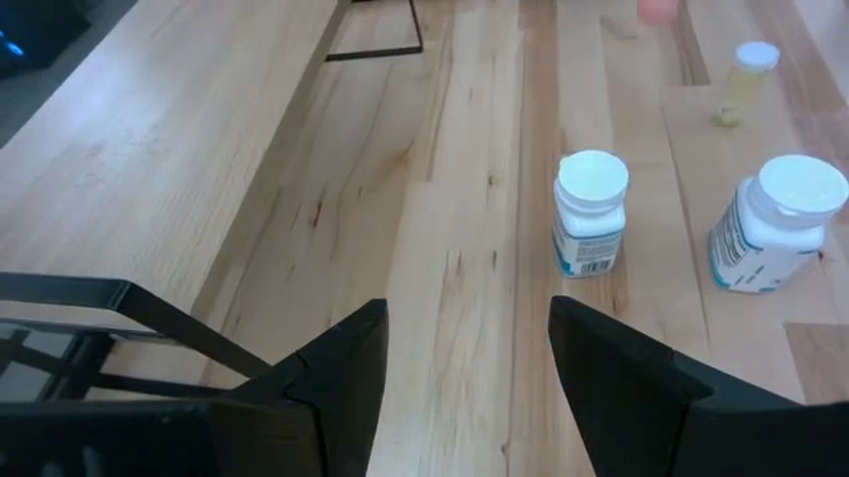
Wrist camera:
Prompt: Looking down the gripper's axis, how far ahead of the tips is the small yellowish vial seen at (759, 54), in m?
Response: Approximately 0.236 meters.

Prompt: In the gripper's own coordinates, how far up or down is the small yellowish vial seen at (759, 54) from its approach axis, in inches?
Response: Up by 3.1 inches.

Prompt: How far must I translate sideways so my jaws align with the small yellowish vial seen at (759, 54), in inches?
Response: Right by 8.9 inches.

